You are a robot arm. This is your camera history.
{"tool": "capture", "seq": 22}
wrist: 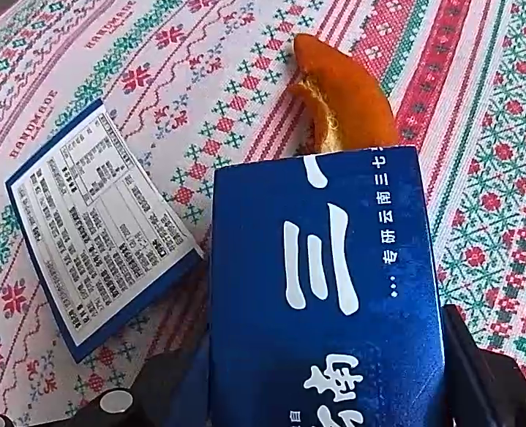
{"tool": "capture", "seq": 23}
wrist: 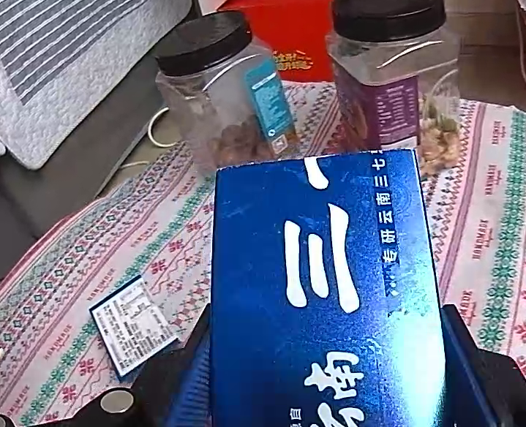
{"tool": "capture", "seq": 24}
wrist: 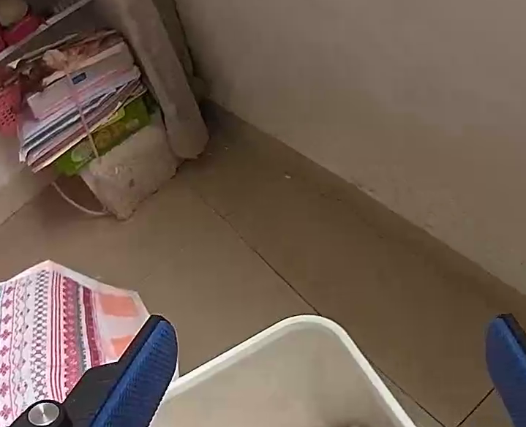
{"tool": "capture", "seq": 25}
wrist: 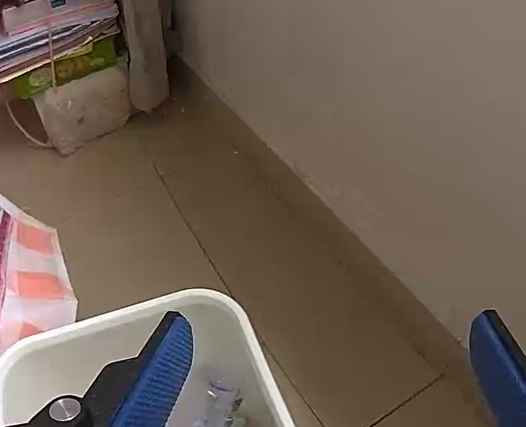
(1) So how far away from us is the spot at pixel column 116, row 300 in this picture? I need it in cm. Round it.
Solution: 67 centimeters
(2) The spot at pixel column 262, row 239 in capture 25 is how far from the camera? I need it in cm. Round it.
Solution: 73 centimeters
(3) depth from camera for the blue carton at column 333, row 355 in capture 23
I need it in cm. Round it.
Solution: 10 centimeters
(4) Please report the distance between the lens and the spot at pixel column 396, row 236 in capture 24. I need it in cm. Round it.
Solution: 69 centimeters
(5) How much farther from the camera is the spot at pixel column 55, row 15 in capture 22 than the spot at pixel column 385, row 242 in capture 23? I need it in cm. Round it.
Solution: 15 centimeters
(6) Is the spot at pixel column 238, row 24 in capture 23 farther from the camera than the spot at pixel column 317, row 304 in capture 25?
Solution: no
